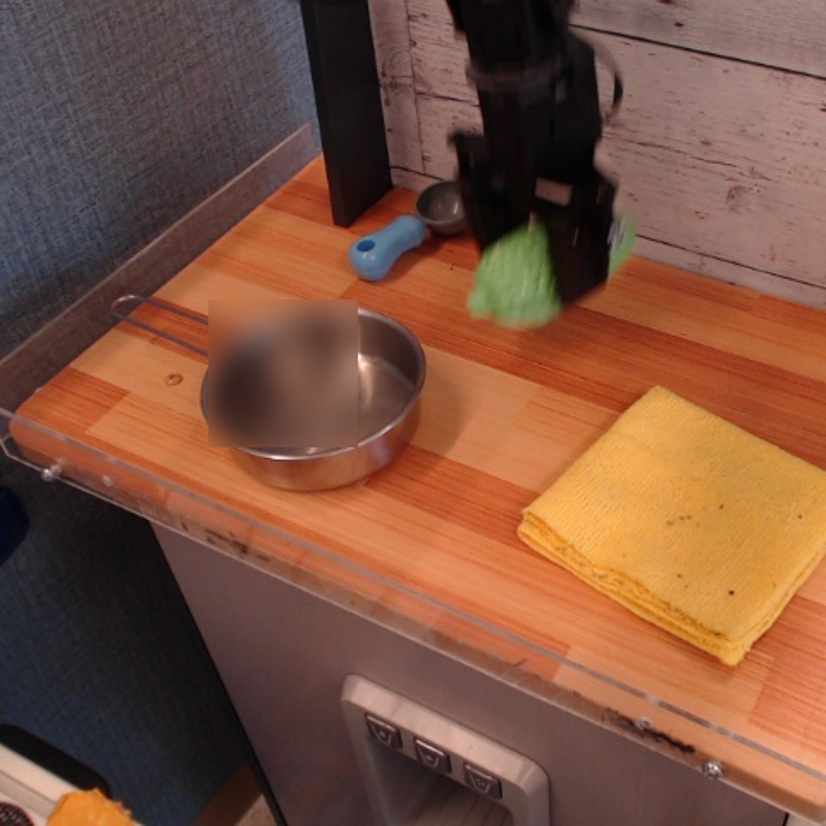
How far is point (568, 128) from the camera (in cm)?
45.4
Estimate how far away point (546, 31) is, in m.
0.424
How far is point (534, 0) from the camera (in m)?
0.413
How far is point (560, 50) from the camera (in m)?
0.437
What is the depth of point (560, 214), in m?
0.450
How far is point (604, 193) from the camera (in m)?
0.432
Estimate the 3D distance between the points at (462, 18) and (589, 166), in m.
0.080
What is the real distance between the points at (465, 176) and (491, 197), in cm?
1.5
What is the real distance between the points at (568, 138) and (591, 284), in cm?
6.8
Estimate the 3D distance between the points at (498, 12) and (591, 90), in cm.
6.0
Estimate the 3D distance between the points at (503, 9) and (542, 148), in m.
0.061
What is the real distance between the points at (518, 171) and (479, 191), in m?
0.037
